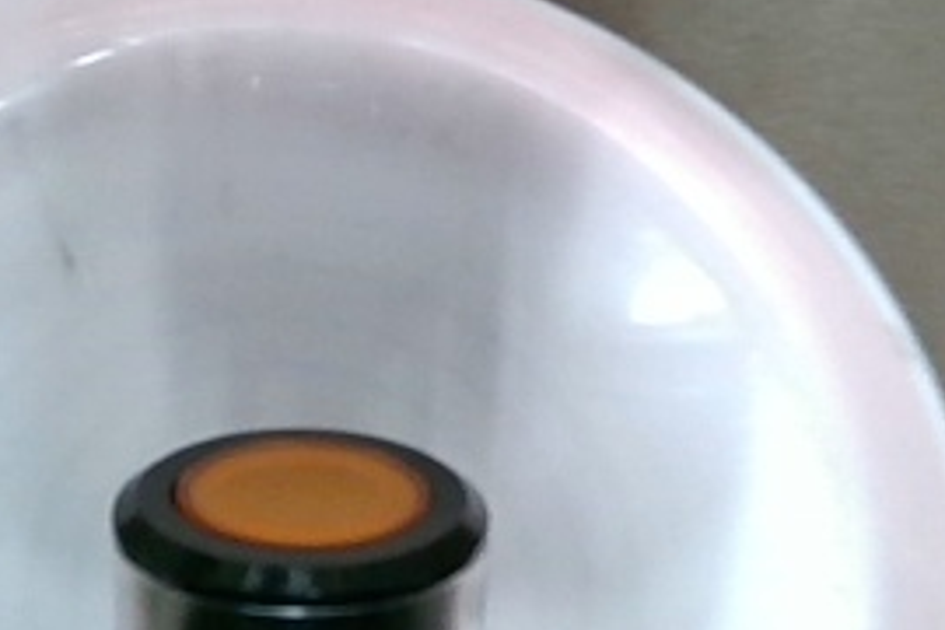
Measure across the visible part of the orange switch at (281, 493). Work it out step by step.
Physical span ≈ 2.6 cm
Endpoints: (176, 493), (432, 493)
Apparent span = 432 − 176 = 256 px
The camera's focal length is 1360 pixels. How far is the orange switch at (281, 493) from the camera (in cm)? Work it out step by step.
Depth = focal length × physical span / apparent span = 1360 × 2.6 / 256 = 13.8 cm
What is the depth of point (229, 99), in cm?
17.4
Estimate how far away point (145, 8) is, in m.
0.167
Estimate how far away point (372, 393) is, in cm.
18.2
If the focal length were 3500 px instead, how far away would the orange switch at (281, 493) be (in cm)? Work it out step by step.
Depth = focal length × physical span / apparent span = 3500 × 2.6 / 256 = 35.5 cm
